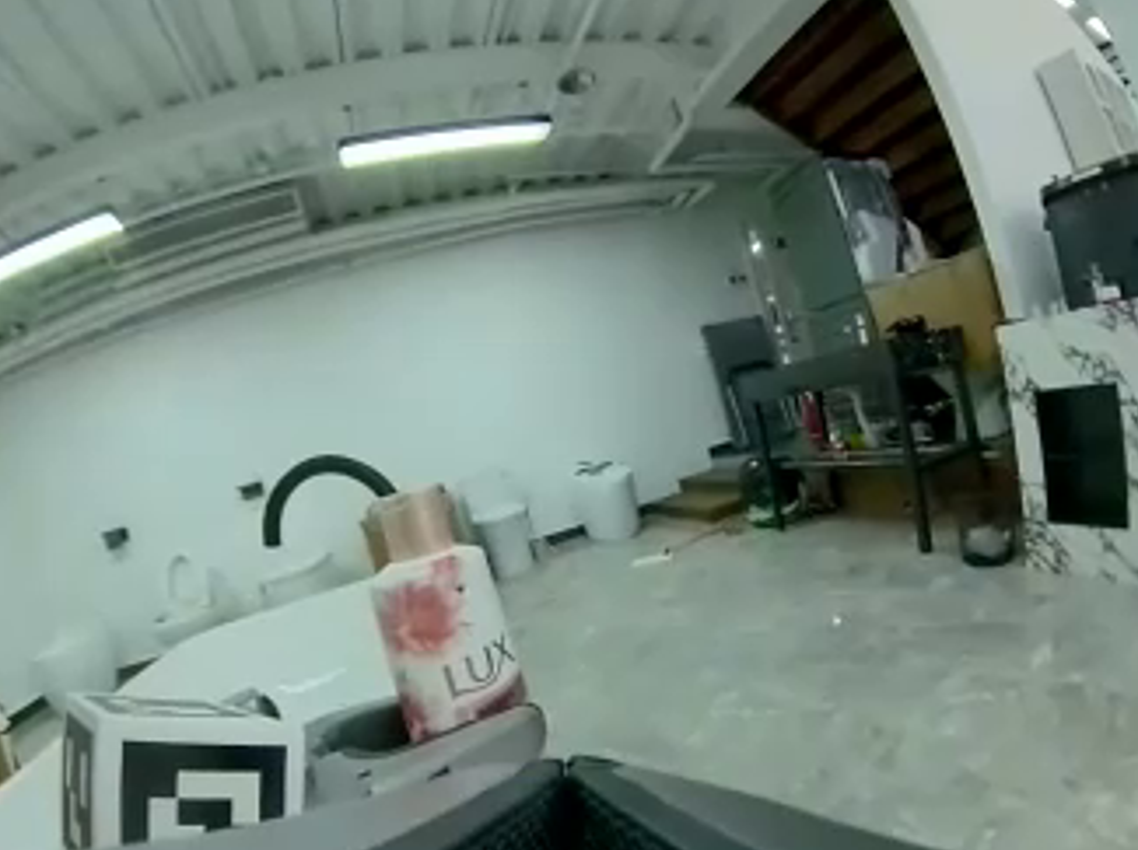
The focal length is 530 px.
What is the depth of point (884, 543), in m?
2.126
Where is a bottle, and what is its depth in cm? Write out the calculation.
Position in the image: (442, 624)
Endpoints: (403, 493), (471, 721)
Apparent size = √((471 − 403)² + (721 − 493)²) = 238 px
True size ≈ 10.8 cm
Distance = focal length × true size ÷ apparent size = 530 × 10.8 ÷ 238 = 24.1 cm
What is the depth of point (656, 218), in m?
4.179
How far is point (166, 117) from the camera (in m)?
1.804
